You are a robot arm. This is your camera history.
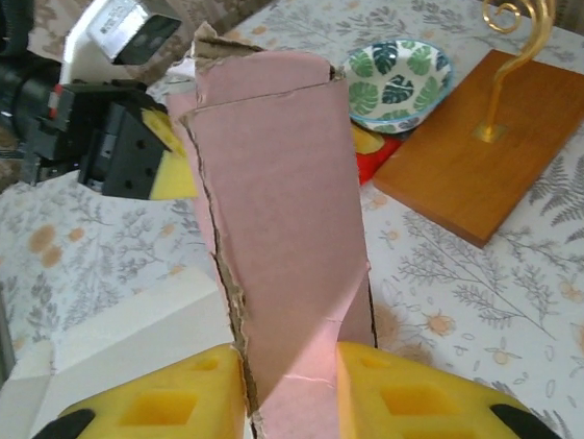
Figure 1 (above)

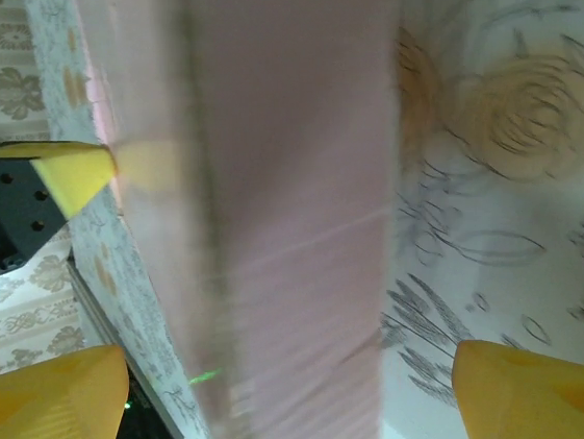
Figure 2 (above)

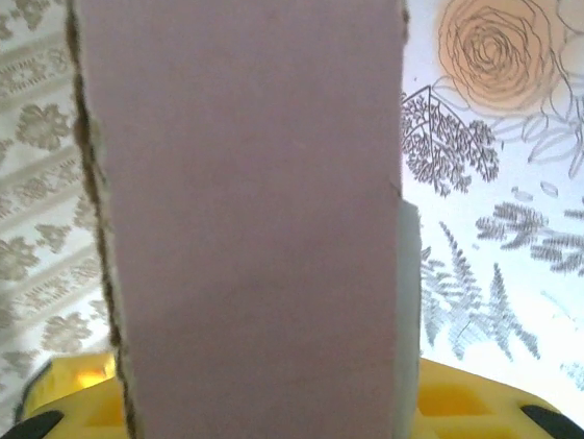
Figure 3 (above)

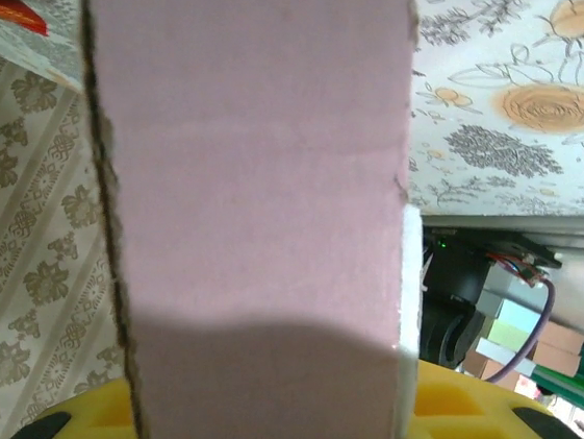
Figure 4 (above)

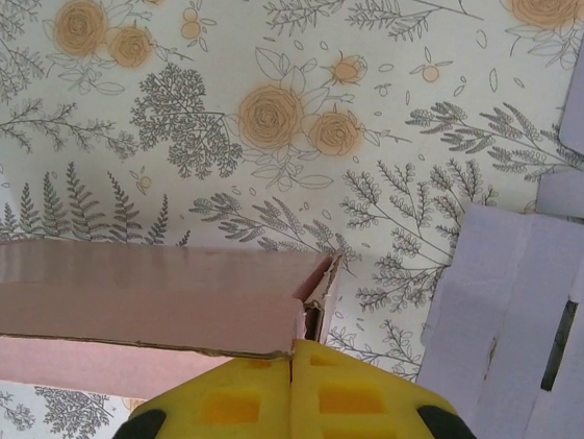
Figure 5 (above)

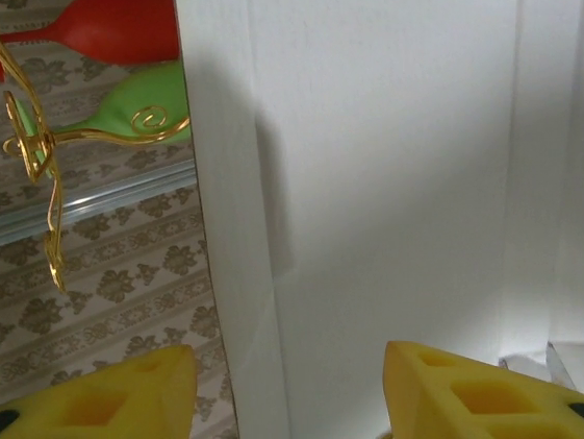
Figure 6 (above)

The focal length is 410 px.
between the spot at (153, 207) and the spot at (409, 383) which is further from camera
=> spot at (153, 207)
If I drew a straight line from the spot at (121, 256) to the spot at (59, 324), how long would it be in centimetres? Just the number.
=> 16.2
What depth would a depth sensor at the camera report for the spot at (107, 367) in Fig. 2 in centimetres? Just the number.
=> 8.6
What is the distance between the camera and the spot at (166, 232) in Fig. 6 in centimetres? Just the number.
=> 87.3
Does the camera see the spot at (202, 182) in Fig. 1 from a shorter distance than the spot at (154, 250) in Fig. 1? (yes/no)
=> yes
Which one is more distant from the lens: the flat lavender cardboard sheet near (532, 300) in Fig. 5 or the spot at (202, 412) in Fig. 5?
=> flat lavender cardboard sheet near (532, 300) in Fig. 5
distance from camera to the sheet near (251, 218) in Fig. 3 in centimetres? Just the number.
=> 5.0
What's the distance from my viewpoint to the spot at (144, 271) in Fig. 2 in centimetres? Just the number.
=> 32.7
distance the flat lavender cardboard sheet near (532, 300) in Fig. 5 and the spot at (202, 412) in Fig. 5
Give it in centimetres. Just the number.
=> 20.3
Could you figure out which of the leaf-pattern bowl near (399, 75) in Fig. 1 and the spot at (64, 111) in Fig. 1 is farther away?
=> leaf-pattern bowl near (399, 75) in Fig. 1
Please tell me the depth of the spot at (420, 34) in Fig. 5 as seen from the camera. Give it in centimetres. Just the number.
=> 23.5
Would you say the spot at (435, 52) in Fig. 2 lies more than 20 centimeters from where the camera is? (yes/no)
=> no
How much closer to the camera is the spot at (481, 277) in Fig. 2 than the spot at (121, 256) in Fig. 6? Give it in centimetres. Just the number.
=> 72.1
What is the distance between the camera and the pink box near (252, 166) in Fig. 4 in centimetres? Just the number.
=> 4.8
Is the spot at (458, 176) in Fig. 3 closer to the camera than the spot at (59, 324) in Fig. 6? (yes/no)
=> yes
